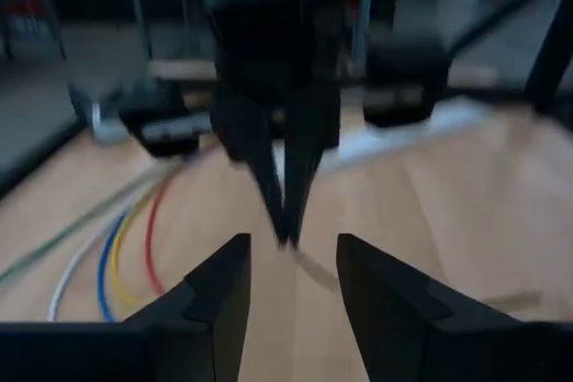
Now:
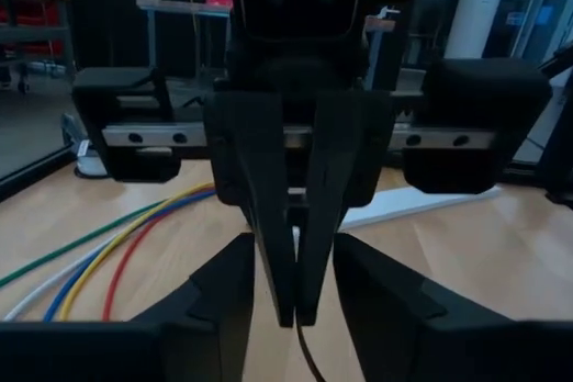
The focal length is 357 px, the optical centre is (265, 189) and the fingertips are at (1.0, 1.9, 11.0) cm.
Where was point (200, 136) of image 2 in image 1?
[208, 125]
